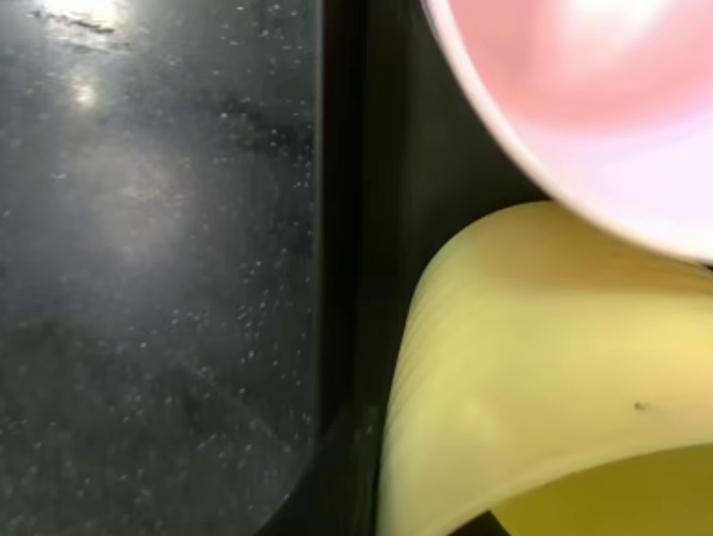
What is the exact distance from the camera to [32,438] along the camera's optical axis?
16.5 cm

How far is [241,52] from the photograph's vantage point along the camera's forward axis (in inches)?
5.33

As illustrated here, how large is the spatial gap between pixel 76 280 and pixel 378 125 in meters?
0.09

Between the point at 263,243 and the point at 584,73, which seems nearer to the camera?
the point at 584,73

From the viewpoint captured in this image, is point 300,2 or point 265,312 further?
point 265,312

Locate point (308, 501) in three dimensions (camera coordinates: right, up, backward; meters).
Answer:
(-0.006, -0.028, -0.073)

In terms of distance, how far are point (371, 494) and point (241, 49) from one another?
0.10 m

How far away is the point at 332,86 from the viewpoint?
129 mm

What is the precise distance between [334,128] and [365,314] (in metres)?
0.04

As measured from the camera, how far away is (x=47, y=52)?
0.435 feet

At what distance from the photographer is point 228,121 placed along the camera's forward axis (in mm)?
140

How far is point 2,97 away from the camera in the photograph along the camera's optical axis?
135mm

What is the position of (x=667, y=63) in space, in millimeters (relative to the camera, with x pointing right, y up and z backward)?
(59, 39, -113)

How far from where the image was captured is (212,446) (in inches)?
6.69

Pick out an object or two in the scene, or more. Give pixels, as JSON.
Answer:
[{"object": "yellow cup", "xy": [608, 403]}]

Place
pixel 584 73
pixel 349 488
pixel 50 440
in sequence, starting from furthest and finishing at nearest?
pixel 50 440
pixel 584 73
pixel 349 488

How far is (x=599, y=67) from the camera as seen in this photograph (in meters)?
0.12

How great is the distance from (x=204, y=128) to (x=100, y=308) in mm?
54
